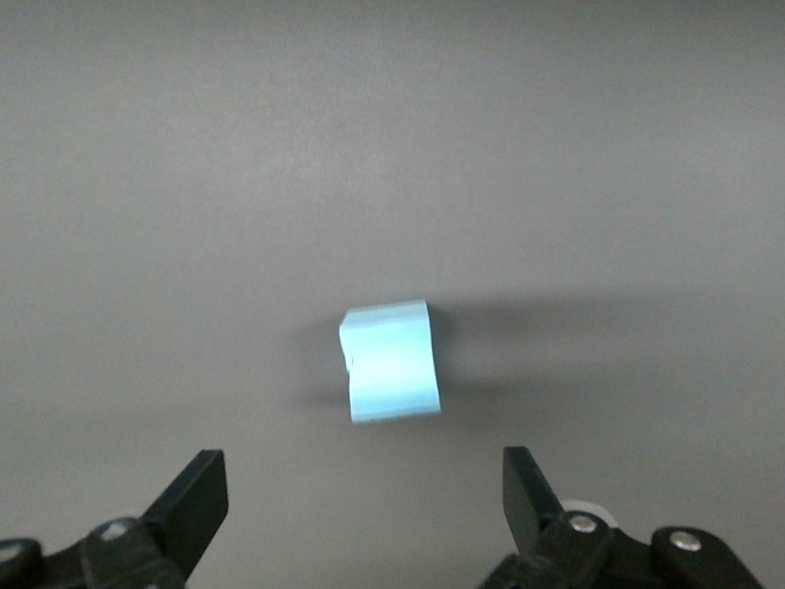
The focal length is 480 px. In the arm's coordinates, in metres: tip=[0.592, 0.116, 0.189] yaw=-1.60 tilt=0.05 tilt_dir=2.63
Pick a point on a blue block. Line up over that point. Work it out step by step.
Blue block: at (385, 340)
Spot straight below the gripper: (384, 372)
Gap right in the picture ≈ 0.001 m
Gap up in the picture ≈ 0.020 m
Picture right, in the arm's axes = (cos(yaw), sin(yaw)) = (cos(-1.60), sin(-1.60)) = (-0.029, -1.000)
Picture up, in the arm's axes = (-sin(yaw), cos(yaw)) = (1.000, -0.029)
Move = gap right × picture right + gap up × picture up = 0.001 × (-0.029, -1.000) + 0.020 × (1.000, -0.029) = (0.020, -0.002) m
Target = tip + move = (0.592, 0.116) + (0.020, -0.002) = (0.612, 0.114) m
Length of the move = √(0.020² + (-0.002)²) = 0.02010 m
Lined up before the move (within 0.02 m)? 0.02010 ≥ 0.02, so no
